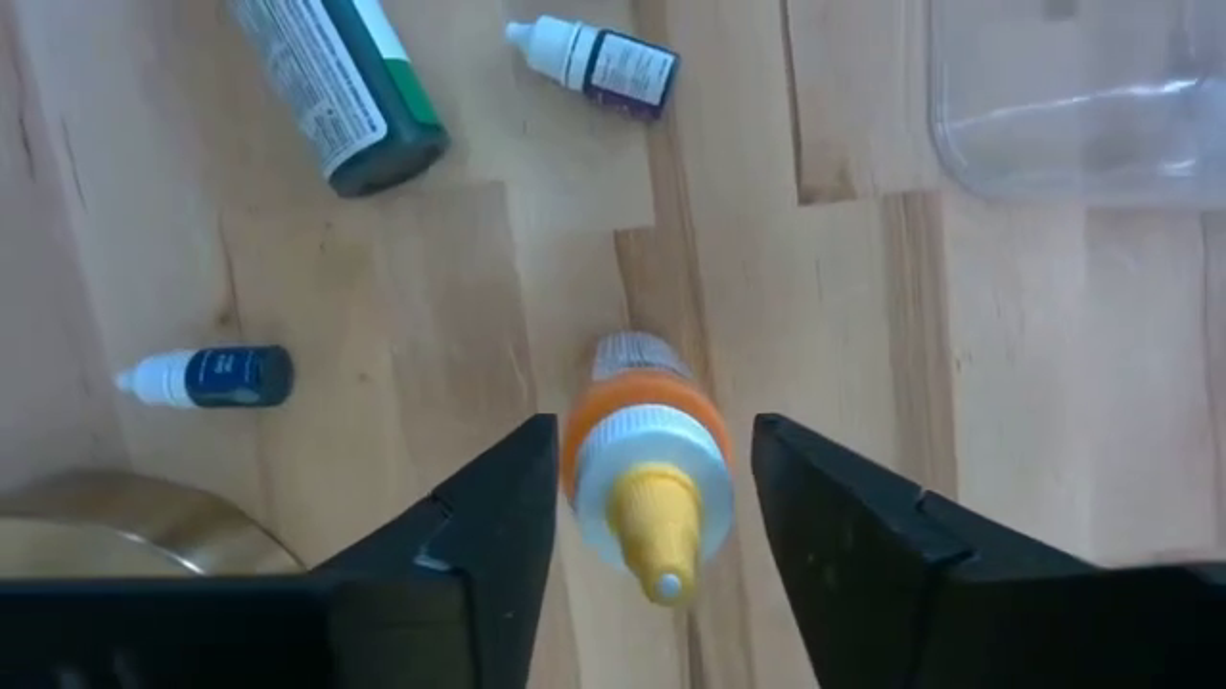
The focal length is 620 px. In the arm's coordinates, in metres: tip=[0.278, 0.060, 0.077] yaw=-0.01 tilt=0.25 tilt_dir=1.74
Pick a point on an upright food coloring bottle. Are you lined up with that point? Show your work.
Upright food coloring bottle: pixel (642, 450)
Where the gripper would land: (671, 449)
Gap right in the image ≈ -0.005 m
Gap up in the image ≈ 0.004 m
Image right, in the arm's axes = (cos(yaw), sin(yaw)) = (cos(-0.01), sin(-0.01)) = (1.000, -0.010)
Image up, in the arm's axes = (-sin(yaw), cos(yaw)) = (0.010, 1.000)
Move = gap right × image right + gap up × image up = -0.005 × (1.000, -0.010) + 0.004 × (0.010, 1.000) = (-0.005, 0.004) m
New position = tip + move = (0.278, 0.060) + (-0.005, 0.004) = (0.273, 0.064) m
Distance to move = √((-0.005)² + 0.004²) = 0.006 m
Lined up (within 0.02 m)? 0.006 < 0.02, so yes
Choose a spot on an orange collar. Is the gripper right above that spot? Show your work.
Orange collar: pixel (583, 431)
Where the gripper would land: (671, 449)
Gap right in the image ≈ -0.015 m
Gap up in the image ≈ 0.004 m
Image right, in the arm's axes = (cos(yaw), sin(yaw)) = (cos(-0.01), sin(-0.01)) = (1.000, -0.010)
Image up, in the arm's axes = (-sin(yaw), cos(yaw)) = (0.010, 1.000)
Move = gap right × image right + gap up × image up = -0.015 × (1.000, -0.010) + 0.004 × (0.010, 1.000) = (-0.015, 0.004) m
New position = tip + move = (0.278, 0.060) + (-0.015, 0.004) = (0.263, 0.064) m
Distance to move = √((-0.015)² + 0.004²) = 0.016 m
Lined up (within 0.02 m)? 0.016 < 0.02, so yes
